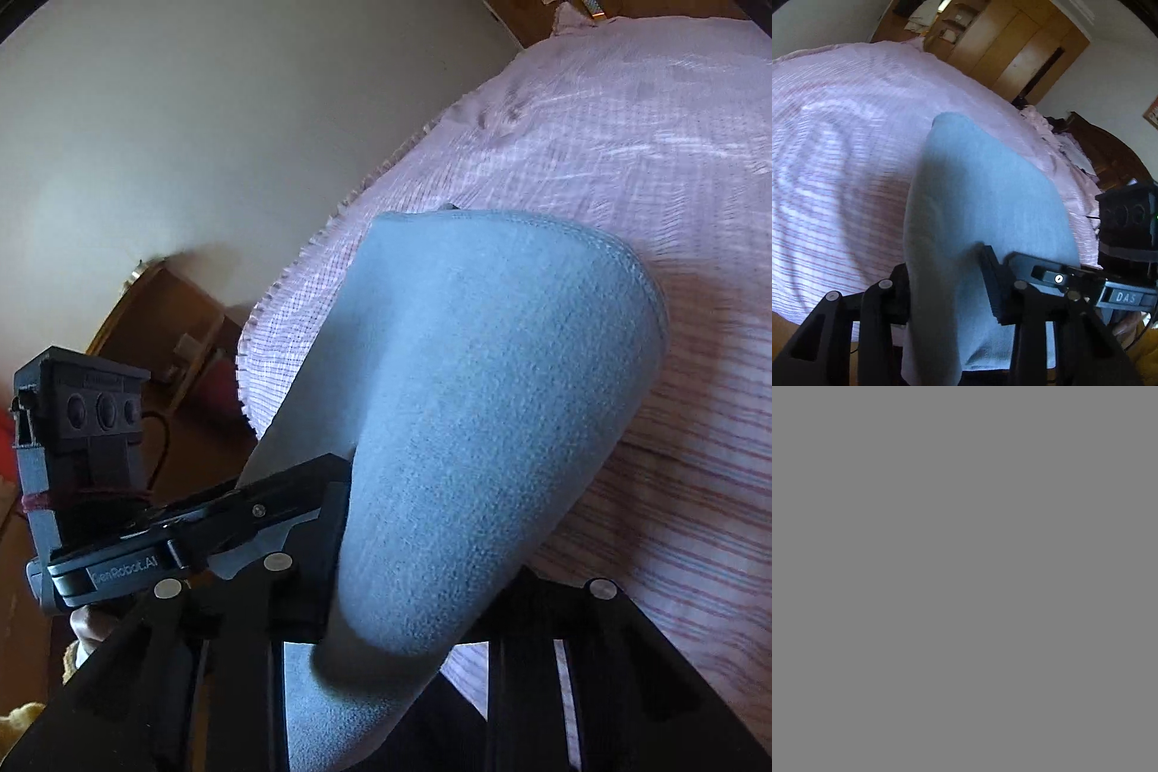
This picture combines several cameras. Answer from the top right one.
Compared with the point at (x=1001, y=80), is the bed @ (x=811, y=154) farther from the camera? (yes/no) no
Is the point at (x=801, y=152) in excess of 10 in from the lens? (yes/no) no
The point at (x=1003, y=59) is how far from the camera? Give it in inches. Roughly 90.3 in from the viewpoint.
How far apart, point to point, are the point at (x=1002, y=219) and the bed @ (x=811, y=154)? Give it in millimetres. Straight line: 221 mm.
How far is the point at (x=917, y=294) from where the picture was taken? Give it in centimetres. Somewhere near 7.8 cm.
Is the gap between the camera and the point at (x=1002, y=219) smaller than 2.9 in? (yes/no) no
